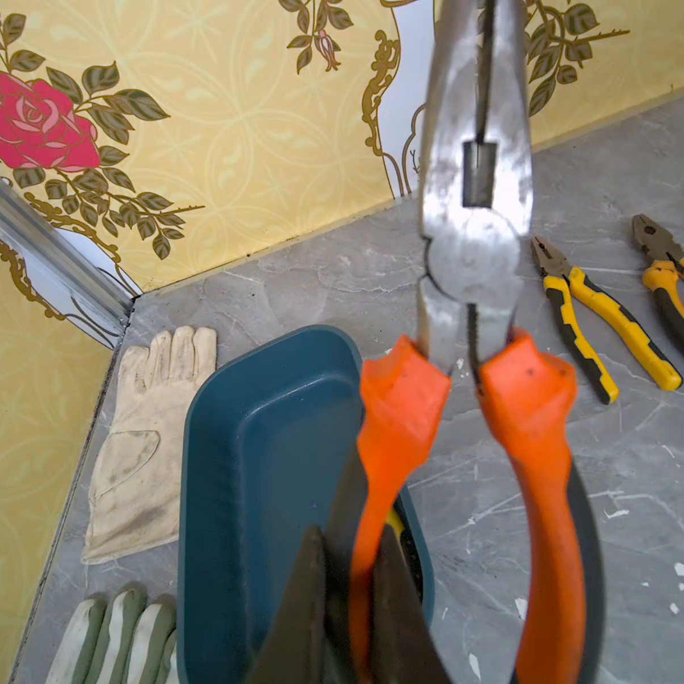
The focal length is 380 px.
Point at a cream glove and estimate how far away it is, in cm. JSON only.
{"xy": [163, 374], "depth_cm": 46.8}
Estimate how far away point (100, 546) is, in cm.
36.7
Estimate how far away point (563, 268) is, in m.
0.35
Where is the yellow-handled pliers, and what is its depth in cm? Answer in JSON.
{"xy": [566, 279], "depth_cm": 35.0}
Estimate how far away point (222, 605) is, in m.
0.28
